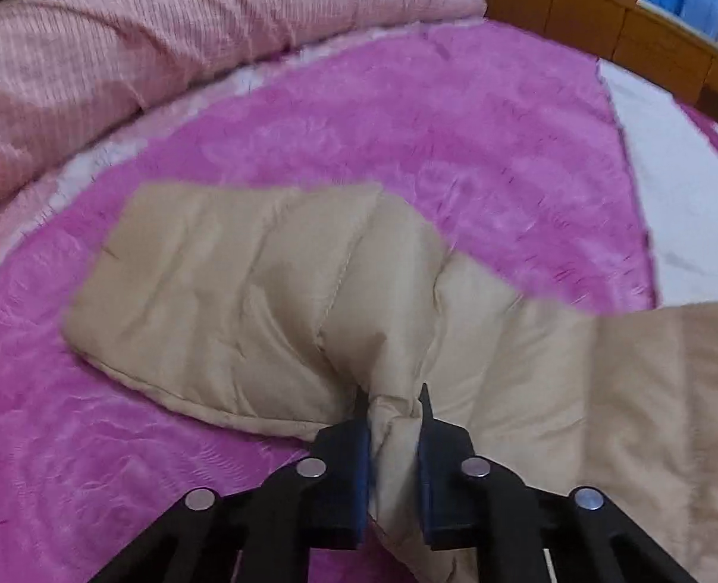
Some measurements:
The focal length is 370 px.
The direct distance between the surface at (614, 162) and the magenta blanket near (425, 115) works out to 19.7cm.
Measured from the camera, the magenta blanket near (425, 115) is 30.6cm away.
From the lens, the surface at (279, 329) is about 12.8cm away.
